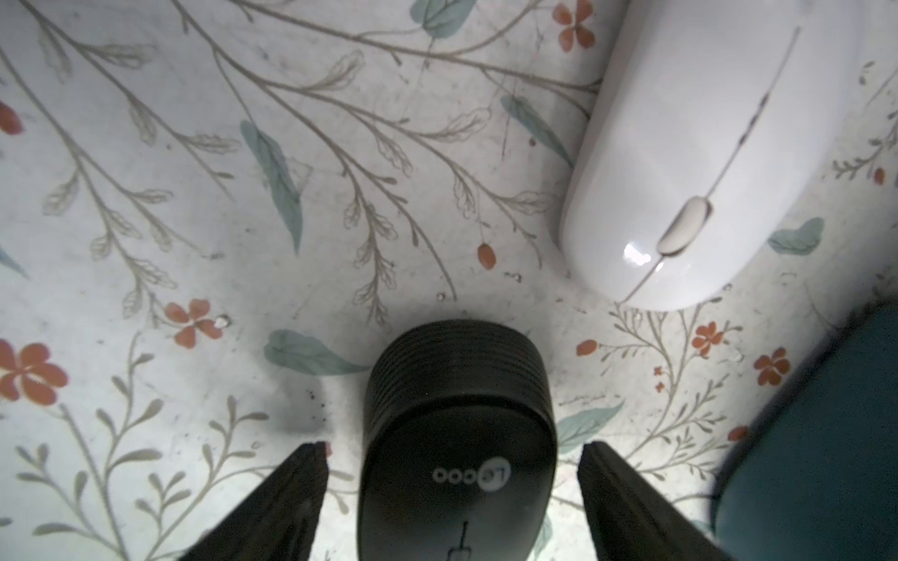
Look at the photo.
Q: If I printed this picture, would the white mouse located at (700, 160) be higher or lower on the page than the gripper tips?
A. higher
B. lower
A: A.
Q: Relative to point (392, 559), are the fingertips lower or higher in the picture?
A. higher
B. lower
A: A.
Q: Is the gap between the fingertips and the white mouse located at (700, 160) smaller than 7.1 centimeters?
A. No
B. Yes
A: A.
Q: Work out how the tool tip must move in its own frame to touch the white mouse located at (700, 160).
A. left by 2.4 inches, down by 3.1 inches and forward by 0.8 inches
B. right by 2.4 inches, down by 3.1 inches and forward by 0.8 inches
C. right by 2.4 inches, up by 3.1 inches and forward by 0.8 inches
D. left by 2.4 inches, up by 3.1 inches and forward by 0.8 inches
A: C.
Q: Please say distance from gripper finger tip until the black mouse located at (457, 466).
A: 0.7 inches
